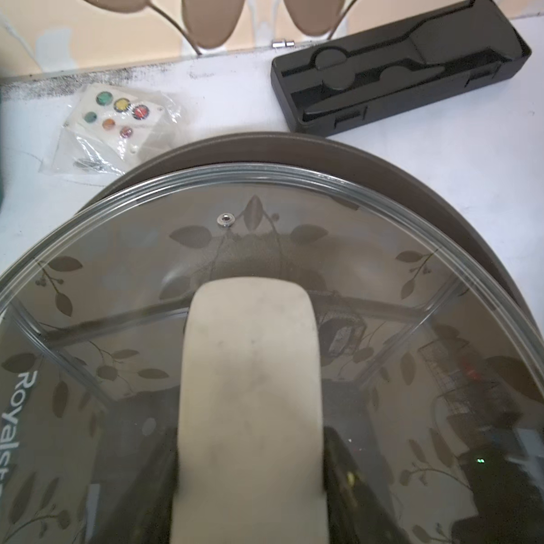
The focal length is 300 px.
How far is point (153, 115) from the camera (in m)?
0.286
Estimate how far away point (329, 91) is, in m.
0.302
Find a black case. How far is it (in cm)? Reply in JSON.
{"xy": [371, 74], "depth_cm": 30.7}
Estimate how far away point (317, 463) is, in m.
0.078
